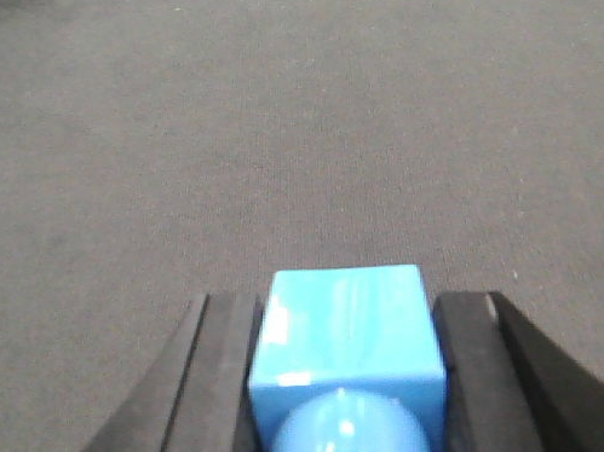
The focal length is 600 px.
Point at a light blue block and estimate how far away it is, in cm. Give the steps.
Location: (340, 328)
Endpoints: (254, 360), (443, 367)
Apparent span = √((443 − 254)² + (367 − 360)²) = 189 px
Real span ≈ 2.9 cm
Distance from the camera = focal length × real span ÷ apparent span = 600 × 2.9 ÷ 189 = 9.2 cm
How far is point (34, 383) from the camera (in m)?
0.360
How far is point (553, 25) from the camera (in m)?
0.555
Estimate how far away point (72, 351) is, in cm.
37.2
